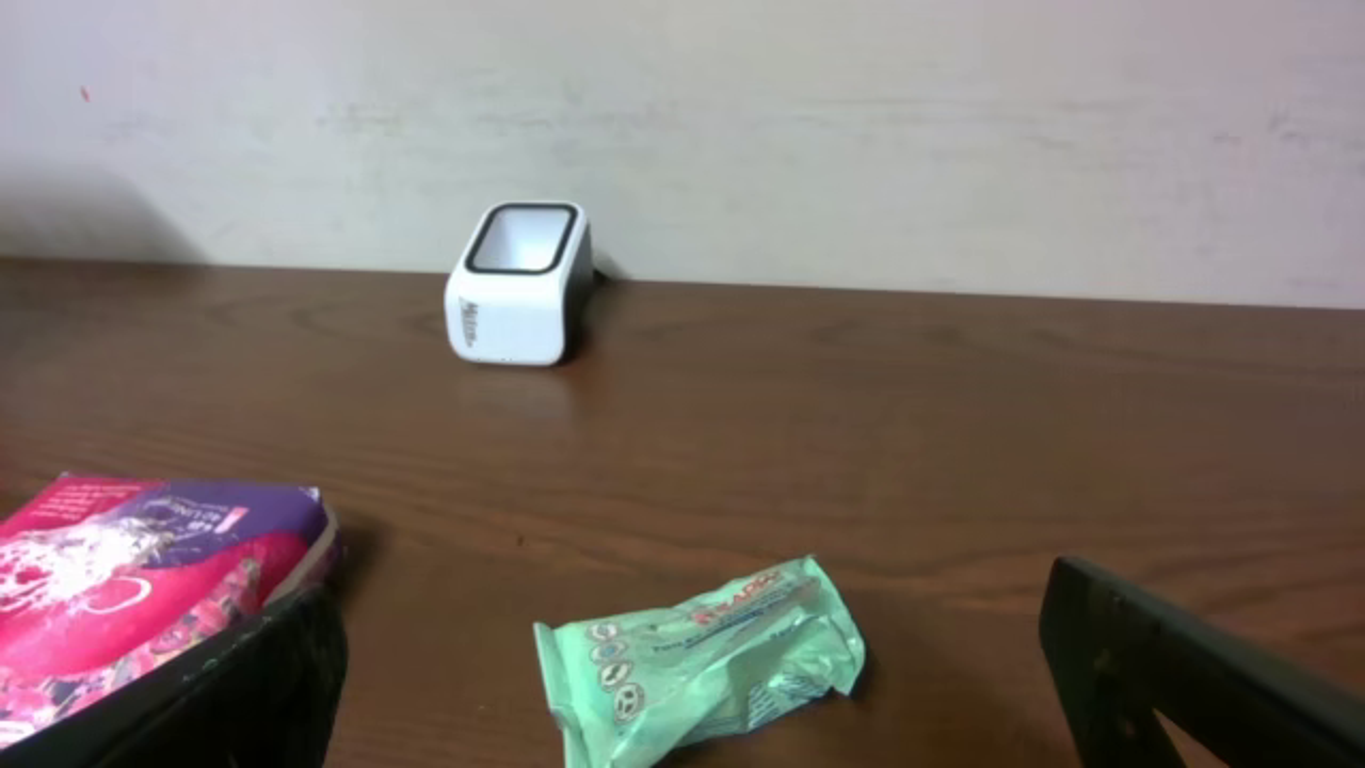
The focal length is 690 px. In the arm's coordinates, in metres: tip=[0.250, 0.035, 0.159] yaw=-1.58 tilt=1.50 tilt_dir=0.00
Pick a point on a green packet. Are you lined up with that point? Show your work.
Green packet: at (675, 675)
Going straight down, the gripper lands: below the picture
Error right in the picture ≈ -0.006 m
Error up in the picture ≈ 0.097 m
Picture right, in the arm's axes = (cos(yaw), sin(yaw)) = (cos(-1.58), sin(-1.58)) = (-0.009, -1.000)
Picture up, in the arm's axes = (-sin(yaw), cos(yaw)) = (1.000, -0.009)
Move = error right × picture right + error up × picture up = -0.006 × (-0.009, -1.000) + 0.097 × (1.000, -0.009) = (0.097, 0.005) m
New position = tip + move = (0.250, 0.035) + (0.097, 0.005) = (0.347, 0.040) m
Length of the move = √(0.097² + 0.005²) = 0.097 m
Lined up (within 0.02 m)? 0.097 ≥ 0.02, so no
